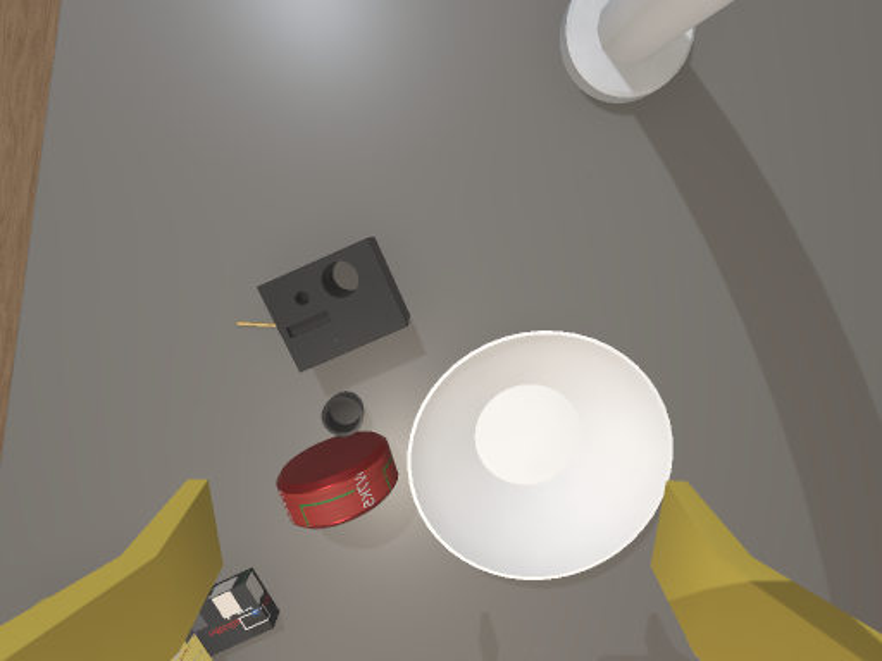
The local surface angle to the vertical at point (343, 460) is 0 deg.
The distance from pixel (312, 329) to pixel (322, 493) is 11.0 centimeters.
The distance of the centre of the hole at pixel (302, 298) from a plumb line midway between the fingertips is 8.9 centimeters.
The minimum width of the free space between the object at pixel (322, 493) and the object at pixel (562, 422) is 0.9 centimeters.
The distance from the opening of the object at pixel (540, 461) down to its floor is 4.8 centimeters.
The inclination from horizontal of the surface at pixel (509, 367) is 41 deg.
